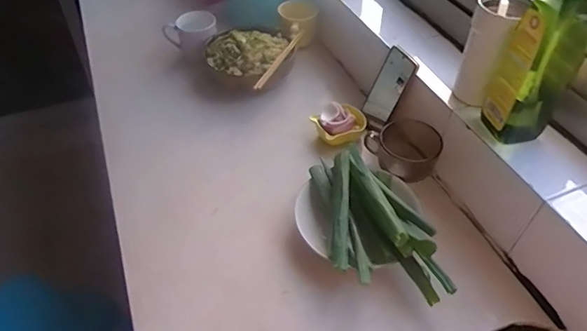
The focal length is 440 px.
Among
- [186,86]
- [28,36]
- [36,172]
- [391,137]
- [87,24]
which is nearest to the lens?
[391,137]

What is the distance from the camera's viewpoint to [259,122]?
90.2 centimetres

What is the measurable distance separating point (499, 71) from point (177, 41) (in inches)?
27.29

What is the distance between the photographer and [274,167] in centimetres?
82.6

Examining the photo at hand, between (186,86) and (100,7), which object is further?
(100,7)

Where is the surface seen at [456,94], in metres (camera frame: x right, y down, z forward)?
(0.268, -0.117, 0.717)

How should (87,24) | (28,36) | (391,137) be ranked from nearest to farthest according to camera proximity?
(391,137) < (87,24) < (28,36)

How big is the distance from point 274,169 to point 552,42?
18.91 inches

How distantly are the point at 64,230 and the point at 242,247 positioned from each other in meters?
1.639

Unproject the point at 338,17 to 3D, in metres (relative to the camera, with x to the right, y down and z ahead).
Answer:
(0.107, -0.350, 1.029)

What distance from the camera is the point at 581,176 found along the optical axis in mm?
615

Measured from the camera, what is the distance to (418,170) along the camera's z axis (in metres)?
0.755

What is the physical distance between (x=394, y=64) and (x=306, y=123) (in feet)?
0.651

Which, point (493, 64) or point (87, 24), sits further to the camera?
point (87, 24)

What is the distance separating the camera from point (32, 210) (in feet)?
6.276

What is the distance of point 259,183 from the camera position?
805 mm

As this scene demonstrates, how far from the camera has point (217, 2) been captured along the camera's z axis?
1.193m

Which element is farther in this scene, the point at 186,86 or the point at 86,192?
the point at 86,192

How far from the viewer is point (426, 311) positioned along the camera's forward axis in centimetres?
61.4

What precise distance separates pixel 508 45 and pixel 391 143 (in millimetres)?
261

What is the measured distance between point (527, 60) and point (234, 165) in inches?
20.38

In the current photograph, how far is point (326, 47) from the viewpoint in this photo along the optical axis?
1.065 meters

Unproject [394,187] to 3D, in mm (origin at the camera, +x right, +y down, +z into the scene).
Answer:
(169, 37, 730)
